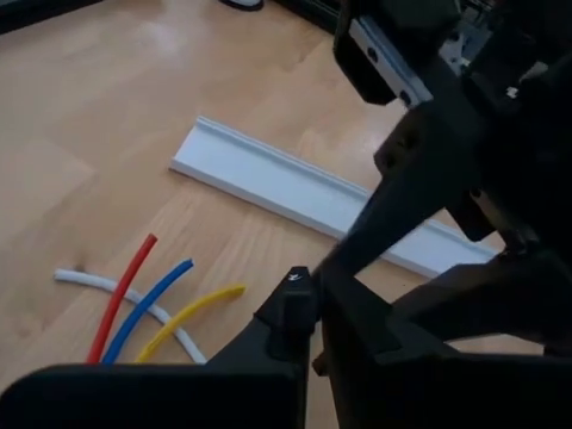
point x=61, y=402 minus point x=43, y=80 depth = -21.1cm.
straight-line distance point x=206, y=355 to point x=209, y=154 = 13.4cm.
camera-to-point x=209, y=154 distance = 25.8cm.
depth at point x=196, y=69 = 31.7cm.
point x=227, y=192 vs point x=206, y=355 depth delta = 6.8cm.
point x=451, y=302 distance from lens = 11.6cm.
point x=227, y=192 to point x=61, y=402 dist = 21.4cm.
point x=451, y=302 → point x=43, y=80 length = 27.0cm.
